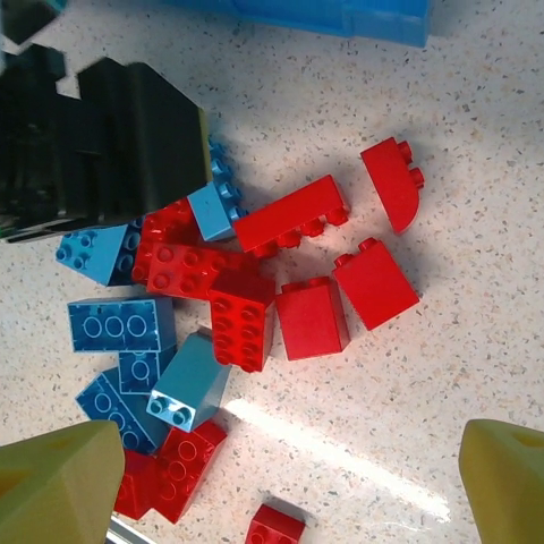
Taking horizontal pixel position as a number rising toward the right, does the blue brick located at x=187, y=393 score higher than the red lego located at x=399, y=184? no
If a robot mixed up left and right and fetched what it thought was the left one of the red block located at x=379, y=291 and the blue brick located at x=187, y=393 in this image, which would it bring, the blue brick located at x=187, y=393 or the red block located at x=379, y=291? the red block
To approach the red block located at x=379, y=291 from its side facing away from the gripper, should you come in from the right or left, in the camera's view? right
In the camera's view, would moving the gripper a little to the right bring it sideways nearer to the red lego located at x=399, y=184? yes
